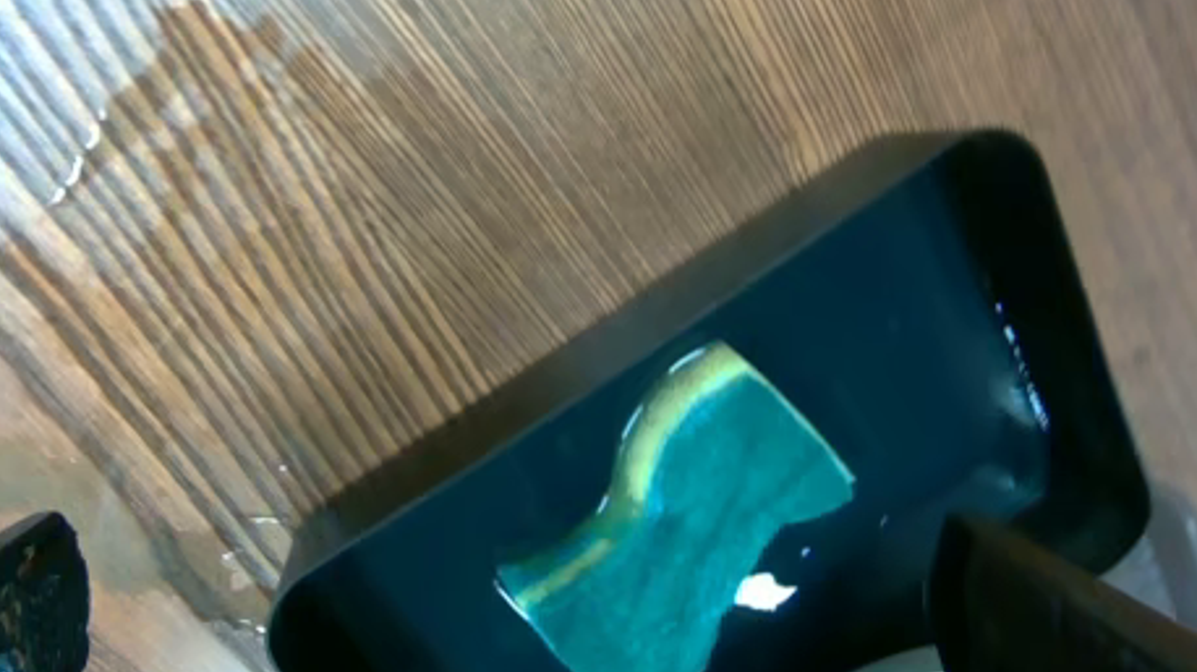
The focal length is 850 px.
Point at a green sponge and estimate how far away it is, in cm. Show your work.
Position in the image: (730, 469)
Opposite edges: (564, 662), (785, 403)
Size in pixels = √((785 − 564)² + (662 − 403)²) = 340 px
Actual size ≈ 10.9 cm
Distance from the camera = focal length × actual size / size in pixels = 850 × 10.9 / 340 = 27.2 cm
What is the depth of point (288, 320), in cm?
25.5
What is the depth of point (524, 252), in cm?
26.6
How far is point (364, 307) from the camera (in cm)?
25.9
